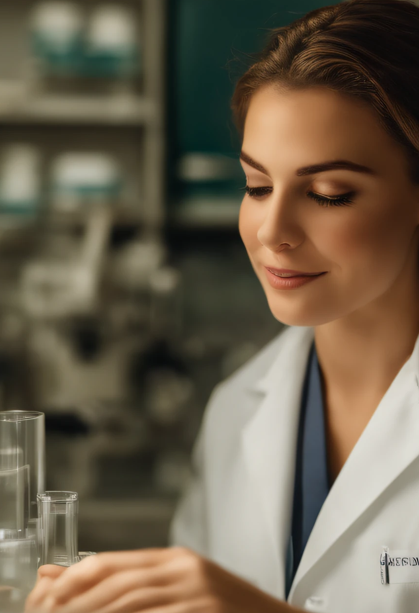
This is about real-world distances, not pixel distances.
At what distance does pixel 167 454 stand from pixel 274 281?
1545 mm

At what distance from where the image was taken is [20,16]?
268 cm

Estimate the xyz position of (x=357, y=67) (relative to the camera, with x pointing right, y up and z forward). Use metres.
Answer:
(0.14, 0.22, 0.84)

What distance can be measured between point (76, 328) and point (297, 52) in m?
1.55

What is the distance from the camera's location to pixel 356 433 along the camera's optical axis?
1033 mm

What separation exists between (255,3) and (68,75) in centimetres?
54

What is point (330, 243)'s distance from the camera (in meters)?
0.83

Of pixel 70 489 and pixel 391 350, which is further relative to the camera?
pixel 70 489

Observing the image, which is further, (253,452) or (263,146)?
(253,452)

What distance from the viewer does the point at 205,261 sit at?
2.64 metres

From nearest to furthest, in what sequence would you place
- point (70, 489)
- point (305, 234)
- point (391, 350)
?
point (305, 234) < point (391, 350) < point (70, 489)

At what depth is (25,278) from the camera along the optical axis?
247 centimetres

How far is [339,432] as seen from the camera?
106cm

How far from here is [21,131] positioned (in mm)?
2650

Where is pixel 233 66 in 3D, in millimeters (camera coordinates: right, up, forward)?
(60, 599, 2270)

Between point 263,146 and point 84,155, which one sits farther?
point 84,155

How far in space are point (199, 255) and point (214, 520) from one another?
1593 mm

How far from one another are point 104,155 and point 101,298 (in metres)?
0.47

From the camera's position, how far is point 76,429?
222 cm

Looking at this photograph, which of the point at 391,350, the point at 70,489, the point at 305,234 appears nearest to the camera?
the point at 305,234

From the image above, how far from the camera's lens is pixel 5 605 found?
61 centimetres

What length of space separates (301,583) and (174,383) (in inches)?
55.8

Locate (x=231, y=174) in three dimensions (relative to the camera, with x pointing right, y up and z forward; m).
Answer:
(0.06, 0.35, 2.41)
